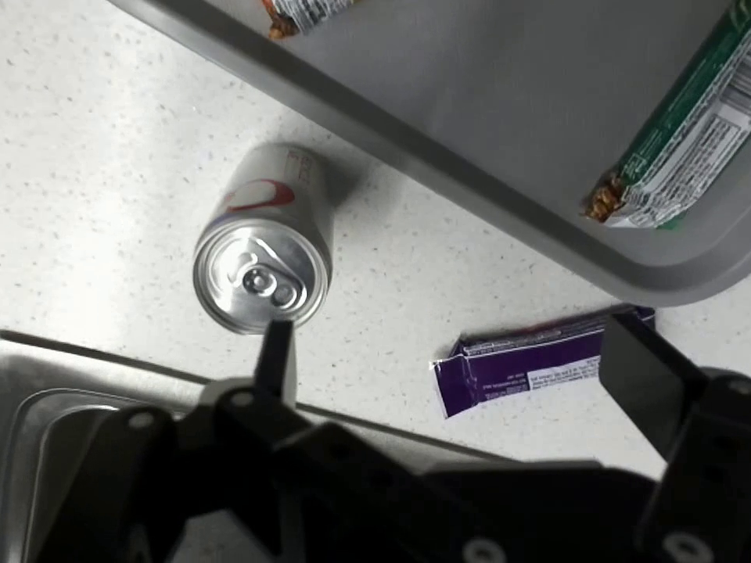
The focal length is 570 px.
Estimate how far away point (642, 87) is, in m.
0.29
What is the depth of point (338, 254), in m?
0.34
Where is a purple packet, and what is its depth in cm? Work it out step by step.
Location: (526, 360)
Edge pixels: (539, 326), (555, 384)
Apparent size = sqrt((555 - 539)^2 + (384 - 326)^2) = 60 px
True size ≈ 3.7 cm
Depth = focal length * true size / apparent size = 570 * 3.7 / 60 = 35.1 cm
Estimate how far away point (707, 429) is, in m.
0.09
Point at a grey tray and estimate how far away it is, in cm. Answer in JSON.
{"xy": [494, 92], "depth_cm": 29.0}
